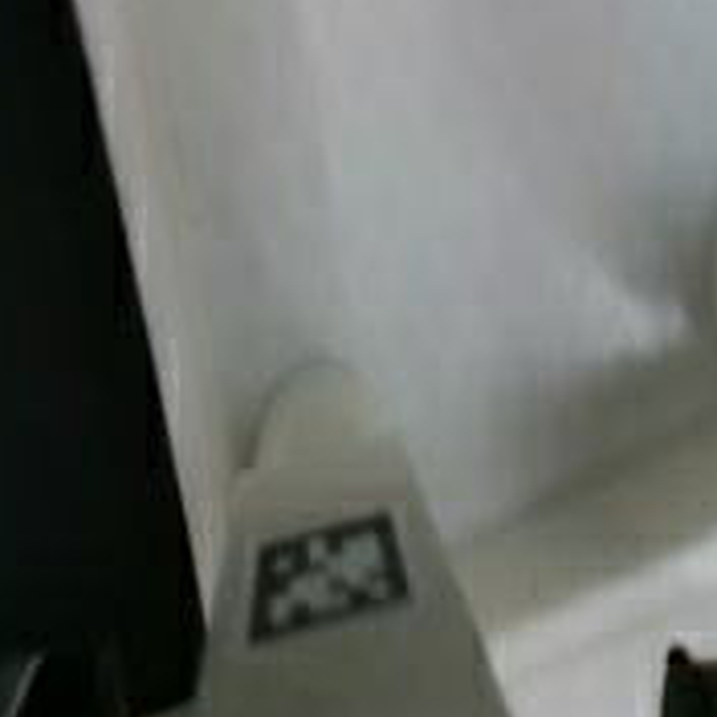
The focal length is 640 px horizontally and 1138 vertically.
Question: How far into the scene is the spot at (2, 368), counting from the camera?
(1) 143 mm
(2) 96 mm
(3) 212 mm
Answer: 1

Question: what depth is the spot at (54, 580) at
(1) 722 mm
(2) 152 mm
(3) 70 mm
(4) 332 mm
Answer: 2

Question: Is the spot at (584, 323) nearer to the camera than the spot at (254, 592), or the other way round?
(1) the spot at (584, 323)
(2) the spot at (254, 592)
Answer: 2

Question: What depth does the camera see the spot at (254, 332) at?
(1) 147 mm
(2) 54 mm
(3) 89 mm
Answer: 1

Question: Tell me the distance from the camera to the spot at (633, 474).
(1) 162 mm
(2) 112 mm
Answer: 1

